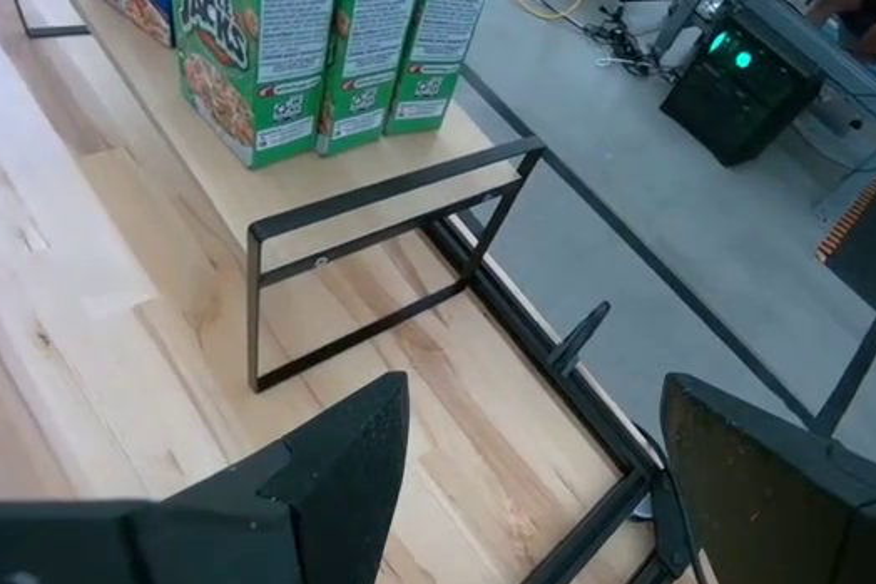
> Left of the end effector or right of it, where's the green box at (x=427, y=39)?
left
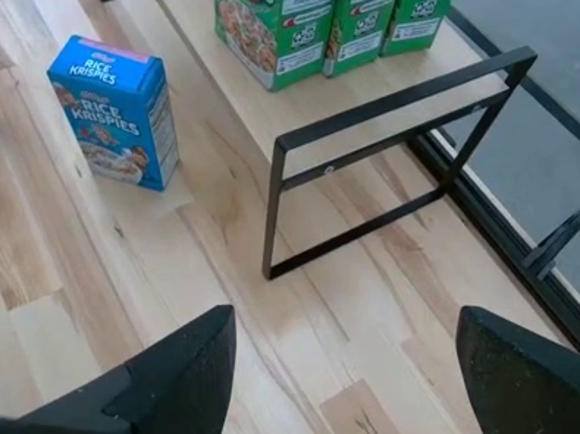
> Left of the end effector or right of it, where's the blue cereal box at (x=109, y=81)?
left
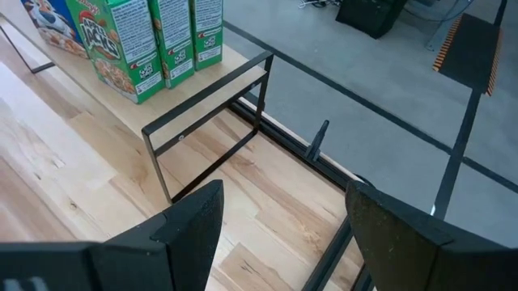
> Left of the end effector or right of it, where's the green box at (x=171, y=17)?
left
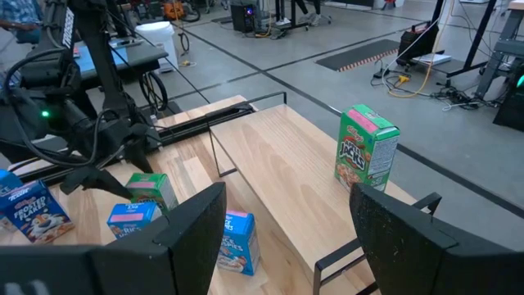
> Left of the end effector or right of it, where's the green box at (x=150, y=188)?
left
